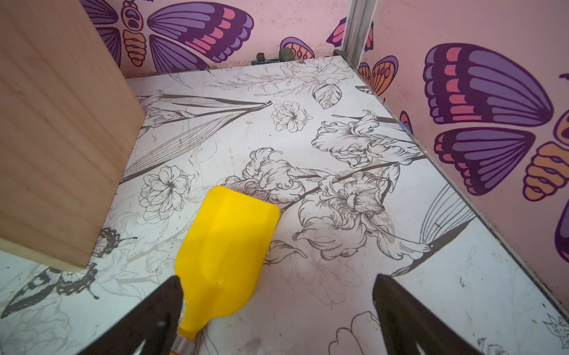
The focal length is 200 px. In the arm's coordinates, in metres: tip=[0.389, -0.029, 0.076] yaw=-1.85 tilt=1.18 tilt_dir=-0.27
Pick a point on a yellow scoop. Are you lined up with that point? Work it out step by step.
Yellow scoop: pixel (222, 253)
Where the gripper would land if it went straight down: (280, 312)
Error right in the image: about -0.048 m
Error up in the image: about 0.036 m
Image right, in the arm's axes = (cos(yaw), sin(yaw)) = (cos(-1.85), sin(-1.85)) = (-0.276, -0.961)
Image up, in the arm's axes = (-sin(yaw), cos(yaw)) = (0.961, -0.276)
Move = error right * image right + error up * image up = -0.048 * (-0.276, -0.961) + 0.036 * (0.961, -0.276) = (0.048, 0.036) m
Target = tip + move = (0.389, -0.029) + (0.048, 0.036) = (0.437, 0.007) m
Length of the move = sqrt(0.048^2 + 0.036^2) = 0.060 m
Lined up (within 0.02 m)? 0.060 >= 0.02, so no
